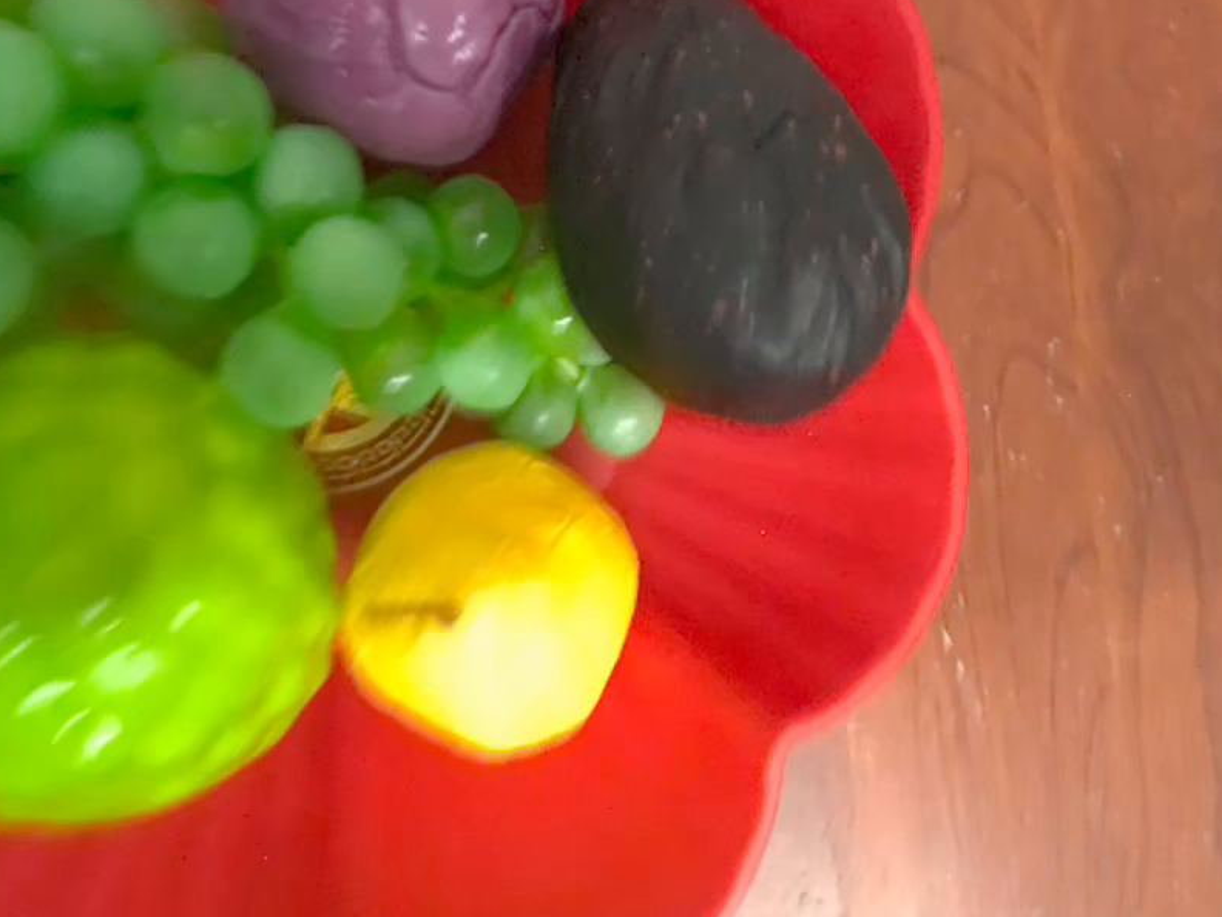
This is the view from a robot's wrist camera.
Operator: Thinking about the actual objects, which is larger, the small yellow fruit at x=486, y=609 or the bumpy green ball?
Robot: bumpy green ball
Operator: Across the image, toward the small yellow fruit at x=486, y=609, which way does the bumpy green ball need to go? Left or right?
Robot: right
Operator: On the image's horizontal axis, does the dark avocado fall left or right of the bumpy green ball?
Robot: right
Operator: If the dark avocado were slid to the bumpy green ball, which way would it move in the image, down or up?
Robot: down
